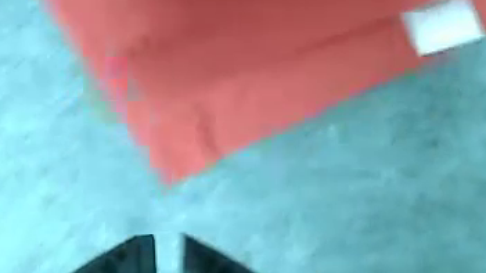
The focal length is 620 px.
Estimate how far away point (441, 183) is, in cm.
19.5
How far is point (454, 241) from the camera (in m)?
0.201
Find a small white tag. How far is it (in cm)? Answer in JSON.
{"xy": [447, 24], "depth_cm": 17.7}
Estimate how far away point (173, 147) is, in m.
0.192
